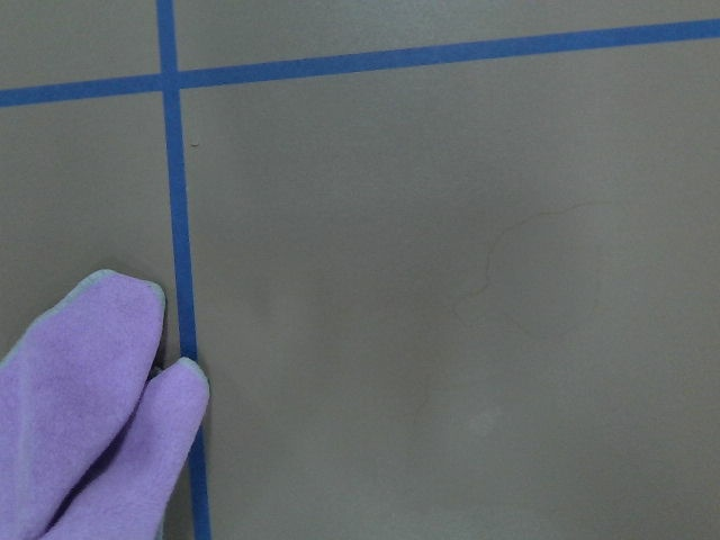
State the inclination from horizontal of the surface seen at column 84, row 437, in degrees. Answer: 70
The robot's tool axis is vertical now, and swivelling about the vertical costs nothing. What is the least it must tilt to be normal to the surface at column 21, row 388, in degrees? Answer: 40
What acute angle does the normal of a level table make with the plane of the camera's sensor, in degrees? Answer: 86
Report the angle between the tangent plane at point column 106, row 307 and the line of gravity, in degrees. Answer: 83
